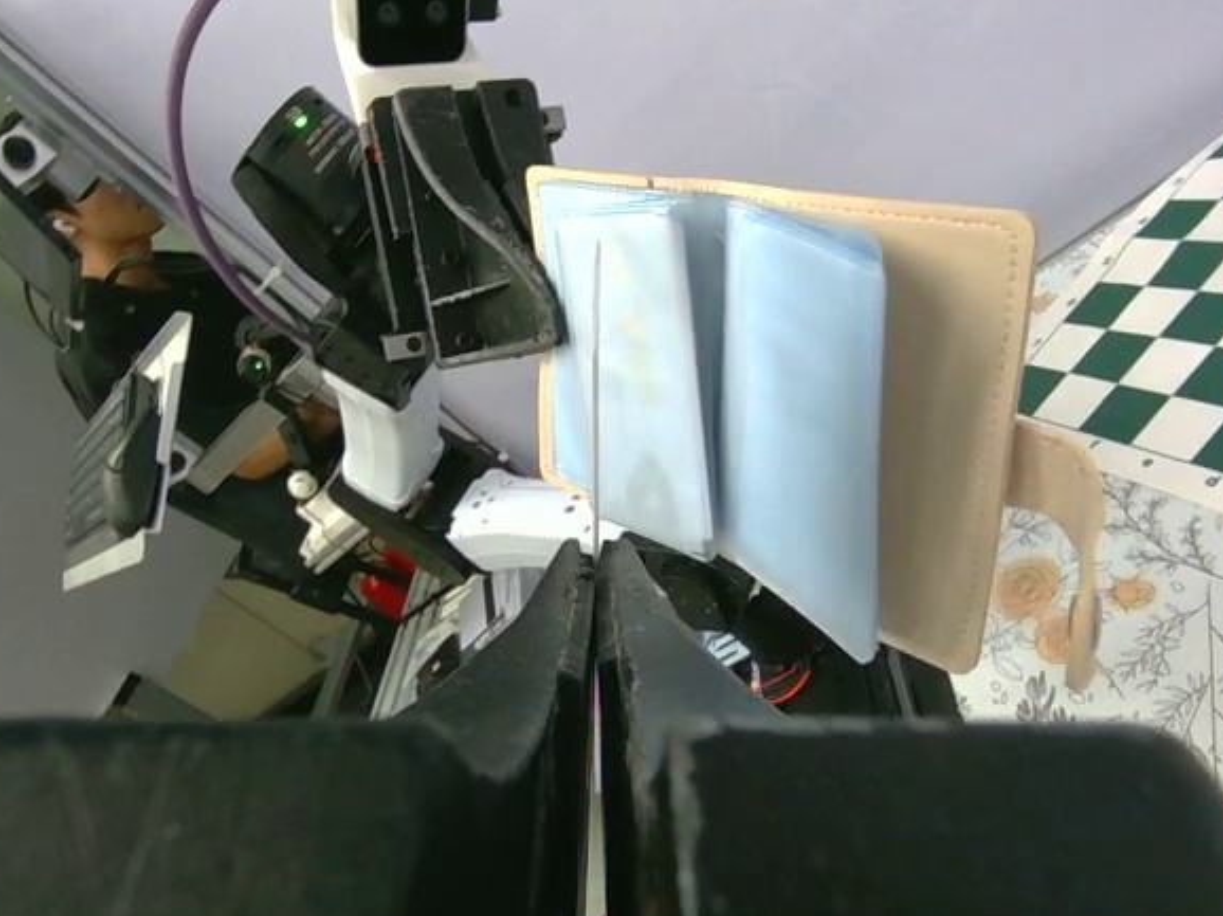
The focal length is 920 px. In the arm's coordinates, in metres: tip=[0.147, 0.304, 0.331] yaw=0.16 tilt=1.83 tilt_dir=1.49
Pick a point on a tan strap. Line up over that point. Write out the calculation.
Tan strap: pixel (1052, 485)
Where the gripper would land: below the image
Offset right in the image ≈ 0.061 m
Offset up in the image ≈ 0.036 m
Image right, in the arm's axes = (cos(yaw), sin(yaw)) = (cos(0.16), sin(0.16)) = (0.987, 0.159)
Image up, in the arm's axes = (-sin(yaw), cos(yaw)) = (-0.159, 0.987)
Move = offset right · image right + offset up · image up = 0.061 · (0.987, 0.159) + 0.036 · (-0.159, 0.987) = (0.054, 0.045) m
Target = tip + move = (0.147, 0.304) + (0.054, 0.045) = (0.201, 0.349) m
Distance to move = √(0.054² + 0.045²) = 0.070 m
Lined up before moving (within 0.02 m)? 0.070 ≥ 0.02, so no
